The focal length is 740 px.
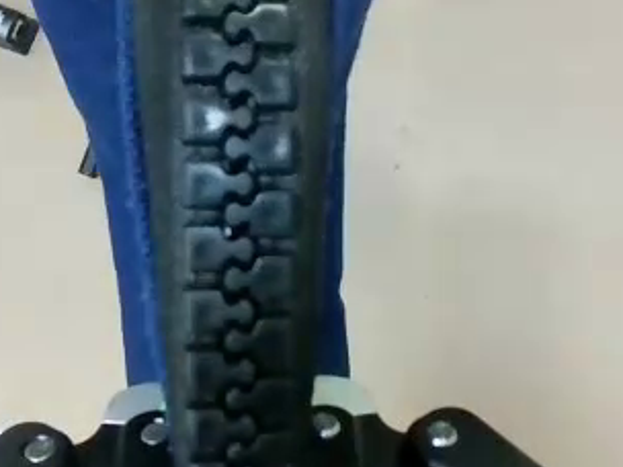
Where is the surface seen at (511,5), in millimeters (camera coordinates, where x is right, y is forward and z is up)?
(143, 486, 155)

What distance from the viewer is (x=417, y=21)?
0.50m

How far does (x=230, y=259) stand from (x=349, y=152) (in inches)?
16.61

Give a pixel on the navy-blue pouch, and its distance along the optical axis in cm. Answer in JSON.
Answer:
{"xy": [220, 101], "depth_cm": 7.8}

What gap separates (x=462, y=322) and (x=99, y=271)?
0.26 meters

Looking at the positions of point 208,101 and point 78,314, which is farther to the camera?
point 78,314

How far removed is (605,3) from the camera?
1.547 ft

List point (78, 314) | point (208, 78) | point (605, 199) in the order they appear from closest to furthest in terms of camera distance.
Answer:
point (208, 78), point (605, 199), point (78, 314)

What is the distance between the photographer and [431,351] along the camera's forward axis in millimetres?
473

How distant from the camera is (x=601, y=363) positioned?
44.9 cm

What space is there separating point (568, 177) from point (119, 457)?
1.369 ft

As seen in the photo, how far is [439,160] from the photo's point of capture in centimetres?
48.5

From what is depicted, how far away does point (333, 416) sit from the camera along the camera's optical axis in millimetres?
115

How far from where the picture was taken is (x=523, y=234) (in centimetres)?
46.9

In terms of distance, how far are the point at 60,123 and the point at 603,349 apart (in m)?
0.43

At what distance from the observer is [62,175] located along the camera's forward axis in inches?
21.45

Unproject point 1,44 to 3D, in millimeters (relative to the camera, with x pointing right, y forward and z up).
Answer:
(-252, 547, 153)

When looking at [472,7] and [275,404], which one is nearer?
[275,404]
